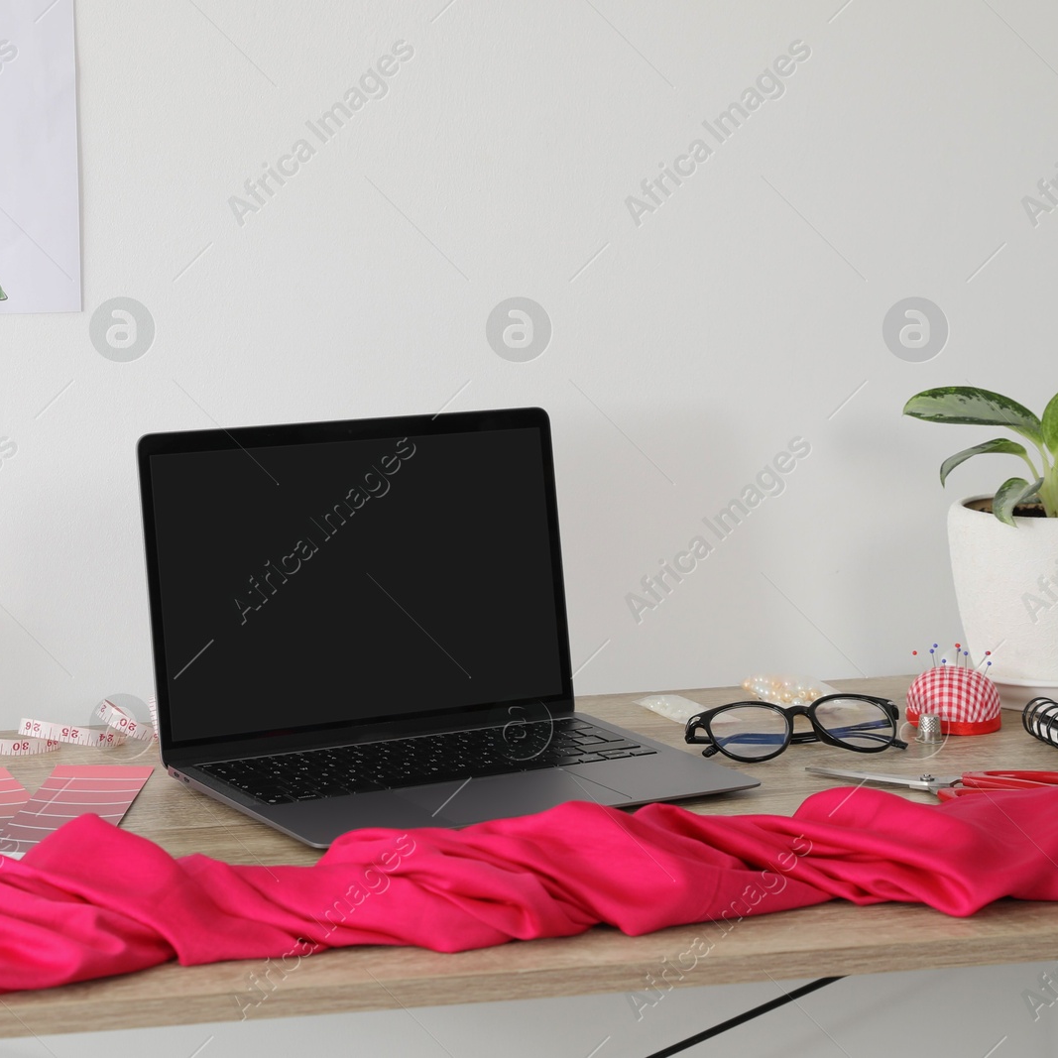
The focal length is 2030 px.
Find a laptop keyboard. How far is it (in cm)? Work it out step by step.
Position in the image: (420, 762)
Edges: (204, 771), (651, 749)
Span in the image = √((651 - 204)² + (771 - 749)²) = 448 px
Real span ≈ 27.4 cm
Depth = focal length × real span / span in the image = 2030 × 27.4 / 448 = 124.2 cm
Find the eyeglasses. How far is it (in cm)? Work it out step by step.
Position in the image: (781, 733)
Edges: (685, 733), (899, 721)
Span in the image = √((899 - 685)² + (733 - 721)²) = 214 px
Real span ≈ 13.8 cm
Depth = focal length × real span / span in the image = 2030 × 13.8 / 214 = 130.9 cm
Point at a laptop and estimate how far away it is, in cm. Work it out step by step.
Position in the image: (377, 627)
Edges: (144, 499), (744, 788)
Span in the image = √((744 - 144)² + (788 - 499)²) = 666 px
Real span ≈ 42.2 cm
Depth = focal length × real span / span in the image = 2030 × 42.2 / 666 = 128.6 cm
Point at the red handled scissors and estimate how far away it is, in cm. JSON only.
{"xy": [966, 779], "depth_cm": 119.4}
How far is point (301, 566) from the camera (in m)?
1.287
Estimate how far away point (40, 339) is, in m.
1.413
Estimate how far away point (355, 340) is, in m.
1.454
